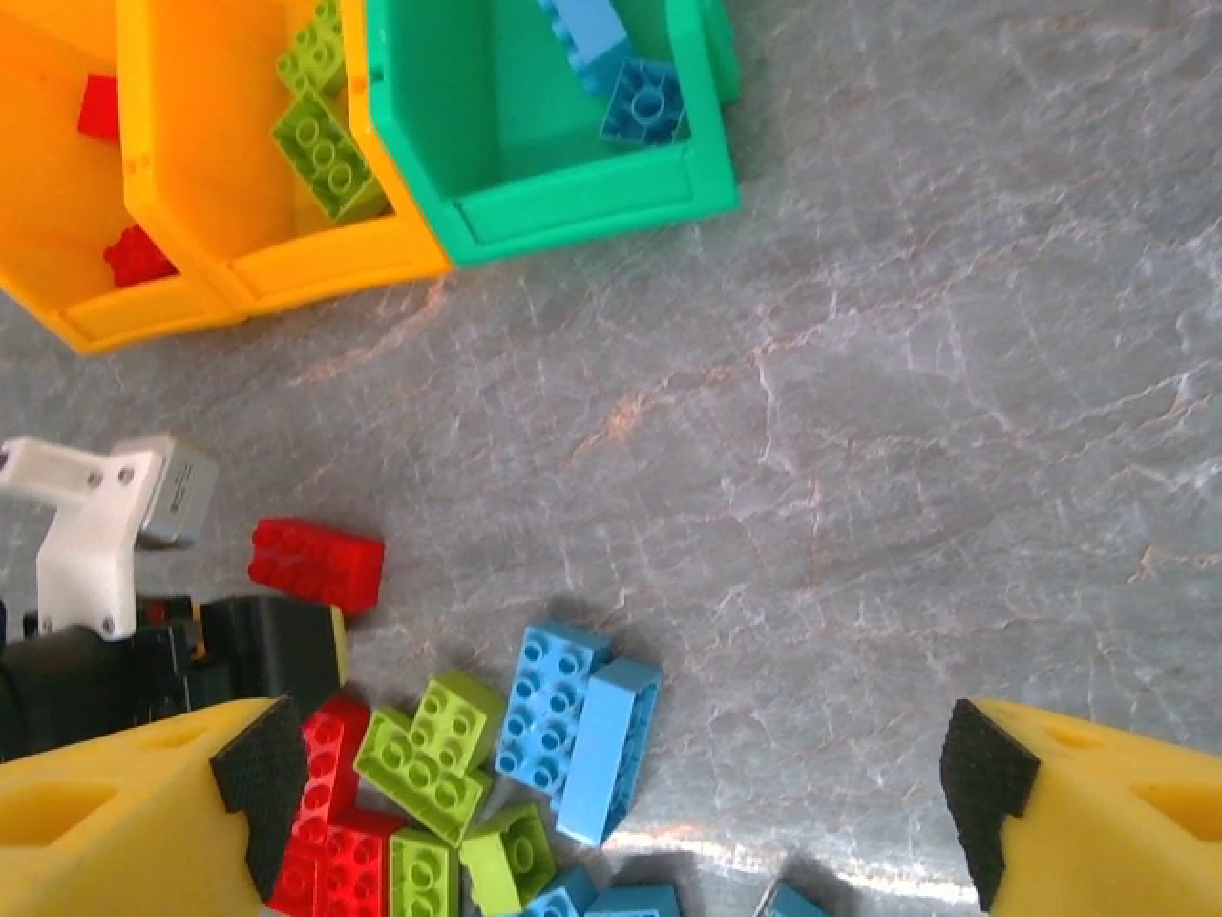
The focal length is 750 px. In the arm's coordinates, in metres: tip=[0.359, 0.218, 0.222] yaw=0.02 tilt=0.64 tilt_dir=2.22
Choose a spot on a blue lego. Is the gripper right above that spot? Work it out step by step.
Blue lego: at (613, 734)
Spot straight below the gripper: (837, 568)
Error right in the picture ≈ -0.078 m
Error up in the picture ≈ -0.061 m
Picture right, in the arm's axes = (cos(yaw), sin(yaw)) = (cos(0.02), sin(0.02)) = (1.000, 0.020)
Picture up, in the arm's axes = (-sin(yaw), cos(yaw)) = (-0.020, 1.000)
Move = error right · picture right + error up · picture up = -0.078 · (1.000, 0.020) + (-0.061) · (-0.020, 1.000) = (-0.077, -0.063) m
New position = tip + move = (0.359, 0.218) + (-0.077, -0.063) = (0.282, 0.155) m
Length of the move = √((-0.077)² + (-0.063)²) = 0.099 m
Lined up (within 0.02 m)? 0.099 ≥ 0.02, so no
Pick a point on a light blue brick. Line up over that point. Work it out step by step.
Light blue brick: at (569, 887)
Spot straight below the gripper: (837, 568)
Error right in the picture ≈ -0.105 m
Error up in the picture ≈ -0.132 m
Picture right, in the arm's axes = (cos(yaw), sin(yaw)) = (cos(0.02), sin(0.02)) = (1.000, 0.020)
Picture up, in the arm's axes = (-sin(yaw), cos(yaw)) = (-0.020, 1.000)
Move = error right · picture right + error up · picture up = -0.105 · (1.000, 0.020) + (-0.132) · (-0.020, 1.000) = (-0.102, -0.134) m
New position = tip + move = (0.359, 0.218) + (-0.102, -0.134) = (0.257, 0.084) m
Length of the move = √((-0.102)² + (-0.134)²) = 0.168 m
Already lined up (within 0.02 m)? 0.168 ≥ 0.02, so no
